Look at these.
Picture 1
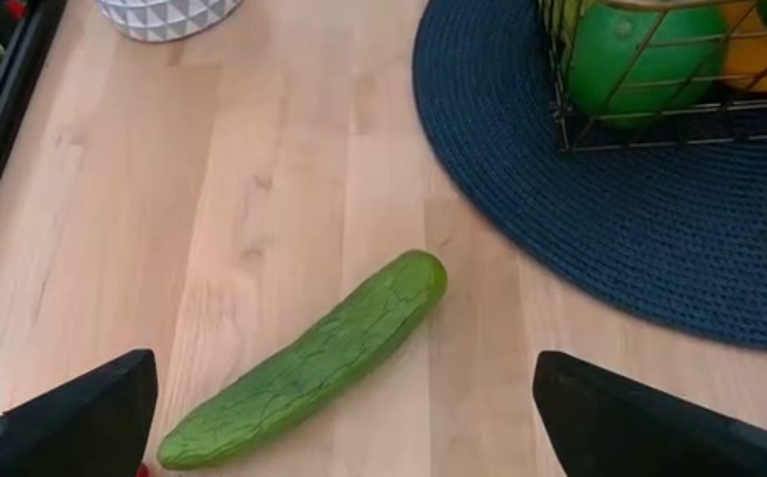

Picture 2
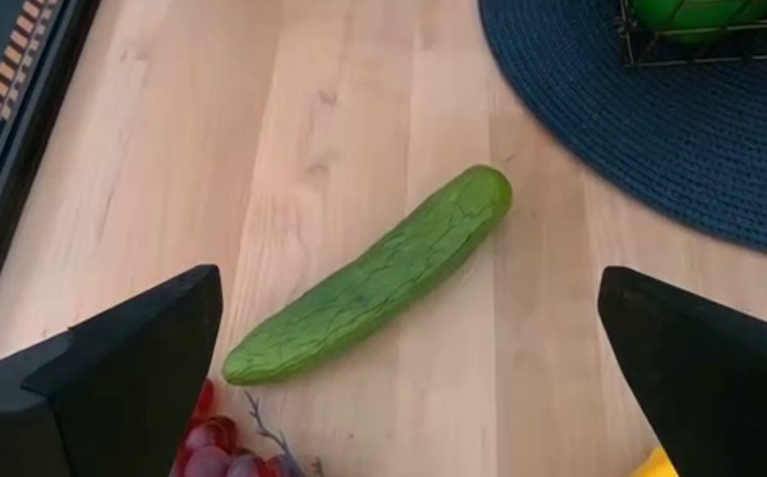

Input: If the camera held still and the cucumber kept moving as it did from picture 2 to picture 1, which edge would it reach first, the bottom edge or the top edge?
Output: the bottom edge
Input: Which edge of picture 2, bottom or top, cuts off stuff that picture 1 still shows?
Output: top
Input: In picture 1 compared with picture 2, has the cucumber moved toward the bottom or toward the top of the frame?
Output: toward the bottom
